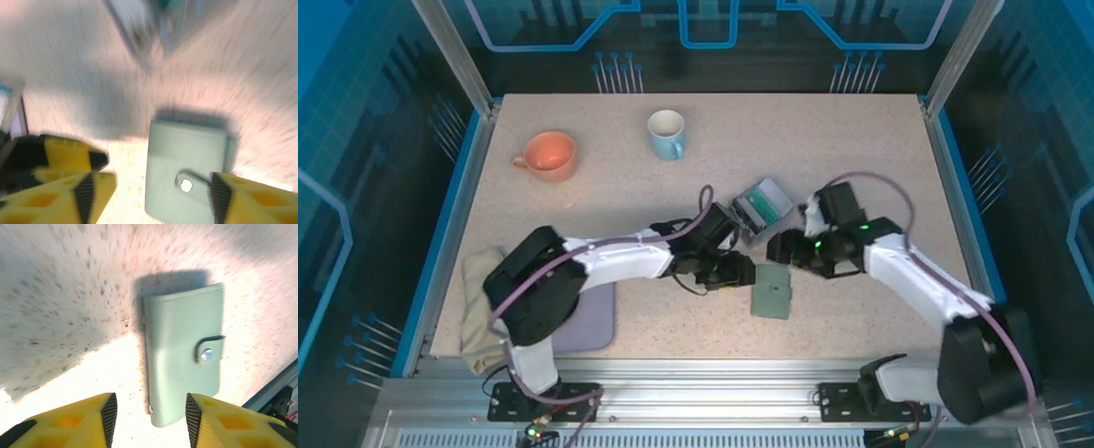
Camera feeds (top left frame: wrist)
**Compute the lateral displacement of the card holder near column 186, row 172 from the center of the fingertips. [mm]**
right by 33 mm

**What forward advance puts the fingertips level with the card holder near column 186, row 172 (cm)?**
6.2 cm

